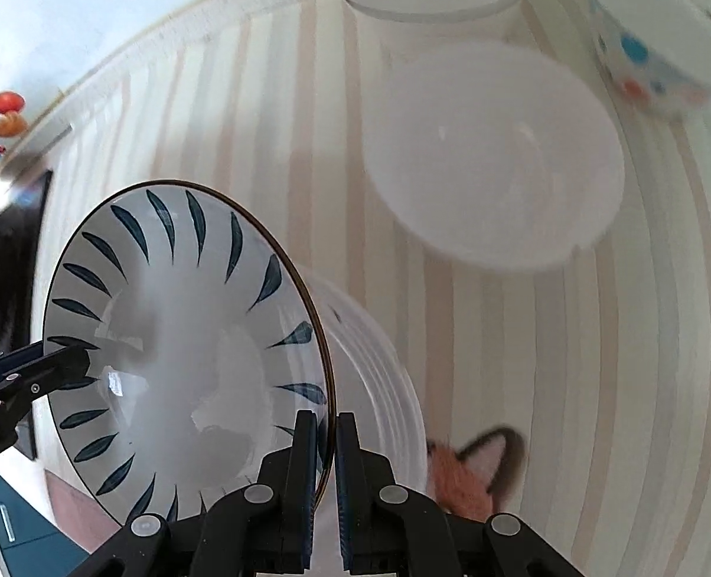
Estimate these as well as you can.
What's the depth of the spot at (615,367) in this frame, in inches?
Roughly 5.9 in from the viewpoint.
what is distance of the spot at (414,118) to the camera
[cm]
The depth is 20.3 cm.
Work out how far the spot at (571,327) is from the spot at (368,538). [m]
About 0.151 m.
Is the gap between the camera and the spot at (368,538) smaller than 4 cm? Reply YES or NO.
NO.
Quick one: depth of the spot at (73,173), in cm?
About 31.8 cm.
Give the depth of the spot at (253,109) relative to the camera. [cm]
24.0 cm, roughly.
